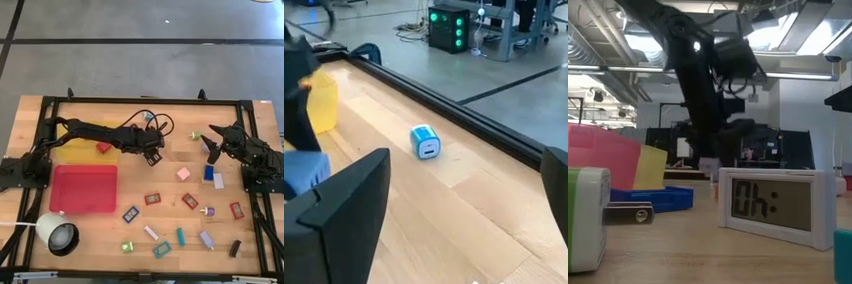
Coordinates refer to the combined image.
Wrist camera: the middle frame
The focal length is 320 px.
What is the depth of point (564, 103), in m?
2.434
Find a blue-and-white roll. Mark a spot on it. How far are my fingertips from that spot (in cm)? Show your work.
Where the fingertips would meet: at (471, 162), depth: about 10.9 cm
Blue-and-white roll: at (424, 140), depth: about 38.1 cm
Forward = object depth - fingertip depth = 38.1 - 10.9 = 27.2 cm
Right of the fingertips: about -2.9 cm
Down from the fingertips: about 2.1 cm
Straight-line distance = sqrt(forward^2 + right^2 + down^2) = sqrt(27.2^2 + (-2.9)^2 + 2.1^2) = 27.4 cm
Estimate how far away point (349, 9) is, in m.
5.220
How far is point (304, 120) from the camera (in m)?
0.313
